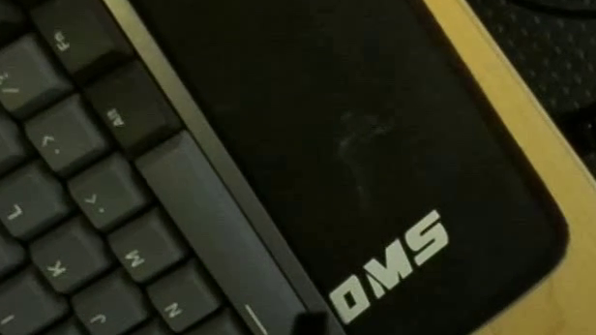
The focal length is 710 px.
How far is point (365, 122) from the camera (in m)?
0.24
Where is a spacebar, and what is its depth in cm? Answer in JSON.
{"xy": [210, 231], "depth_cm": 21.1}
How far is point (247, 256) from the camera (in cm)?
21.6
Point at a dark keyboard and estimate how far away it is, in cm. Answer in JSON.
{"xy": [18, 245], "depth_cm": 20.1}
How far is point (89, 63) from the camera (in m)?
0.19
